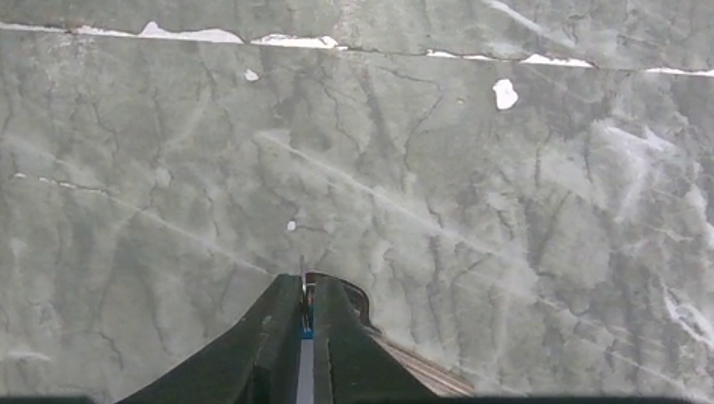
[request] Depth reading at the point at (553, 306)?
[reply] The picture puts the point at (553, 306) at a depth of 16.5cm.
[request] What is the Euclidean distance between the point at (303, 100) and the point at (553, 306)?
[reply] The distance separating the point at (303, 100) and the point at (553, 306) is roughly 8.0cm.
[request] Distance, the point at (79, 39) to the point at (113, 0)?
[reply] The direct distance between the point at (79, 39) and the point at (113, 0) works out to 1.2cm.
